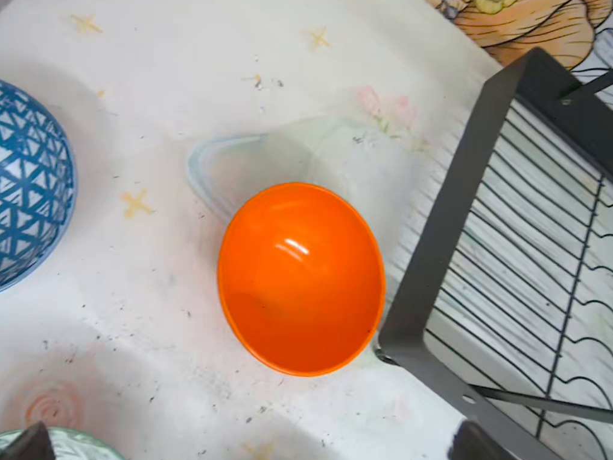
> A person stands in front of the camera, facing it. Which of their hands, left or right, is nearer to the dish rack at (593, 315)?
left
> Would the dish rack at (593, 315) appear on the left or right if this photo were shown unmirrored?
right
